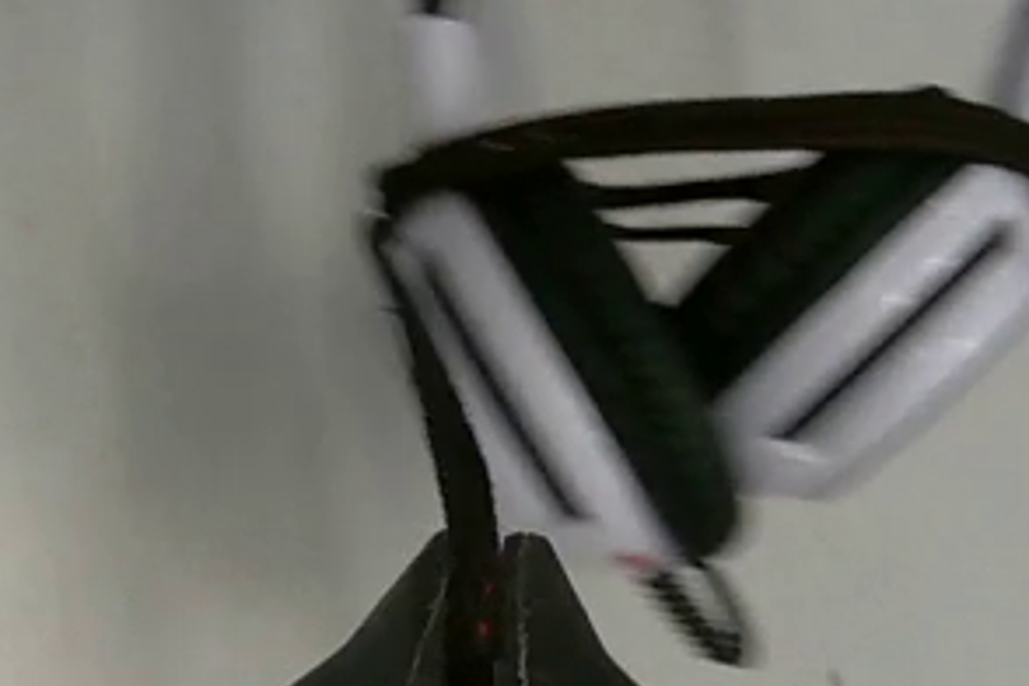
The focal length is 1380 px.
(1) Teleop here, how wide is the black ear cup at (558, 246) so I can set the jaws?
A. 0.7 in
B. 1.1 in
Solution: A
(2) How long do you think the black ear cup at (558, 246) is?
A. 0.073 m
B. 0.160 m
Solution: A
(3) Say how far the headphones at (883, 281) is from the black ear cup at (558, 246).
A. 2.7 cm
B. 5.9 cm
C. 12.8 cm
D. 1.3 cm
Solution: B
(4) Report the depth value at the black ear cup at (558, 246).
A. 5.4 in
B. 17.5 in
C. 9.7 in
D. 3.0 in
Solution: C
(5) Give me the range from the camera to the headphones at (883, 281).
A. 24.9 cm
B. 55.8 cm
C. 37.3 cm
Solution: A
